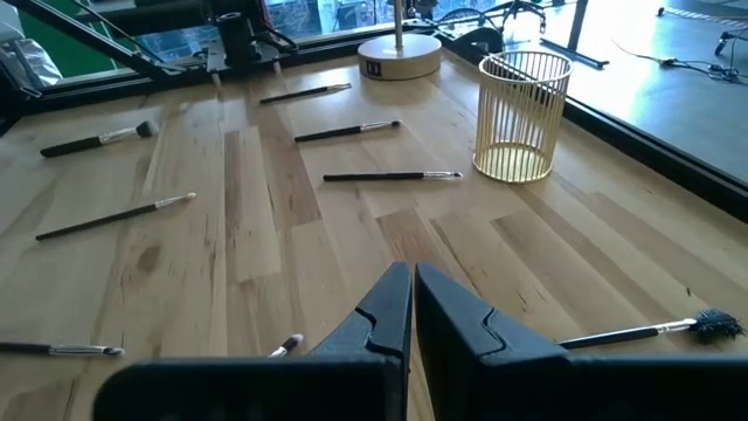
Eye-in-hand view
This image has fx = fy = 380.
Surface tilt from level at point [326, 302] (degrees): 0 degrees
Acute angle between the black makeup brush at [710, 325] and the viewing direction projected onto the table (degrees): 85 degrees
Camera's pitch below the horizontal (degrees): 39 degrees
